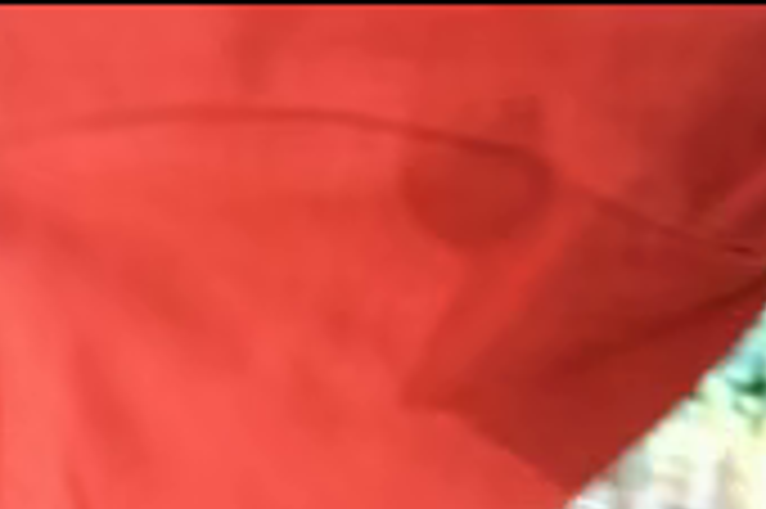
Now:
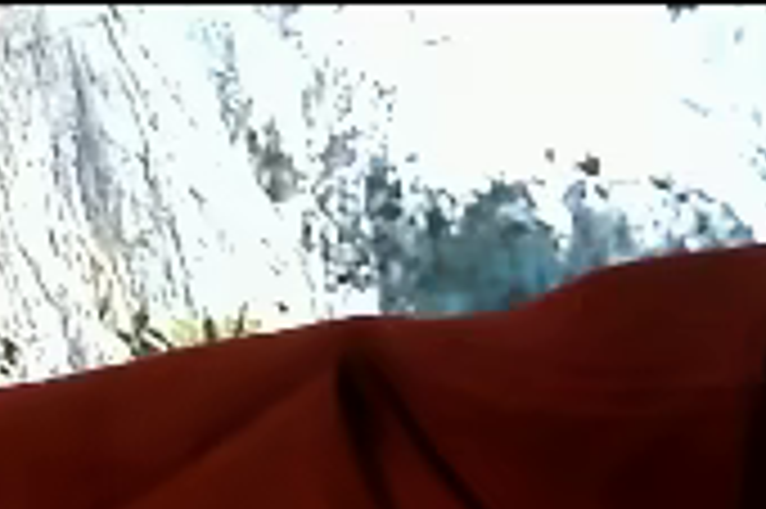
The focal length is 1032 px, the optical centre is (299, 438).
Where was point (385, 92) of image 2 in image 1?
out of view
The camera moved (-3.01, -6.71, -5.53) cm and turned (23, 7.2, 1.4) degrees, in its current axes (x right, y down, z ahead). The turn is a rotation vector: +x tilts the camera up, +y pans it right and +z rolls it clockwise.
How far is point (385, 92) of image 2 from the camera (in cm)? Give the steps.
Match in image 1: out of view, so can't triangulate
Depth ≈ 23.5 cm
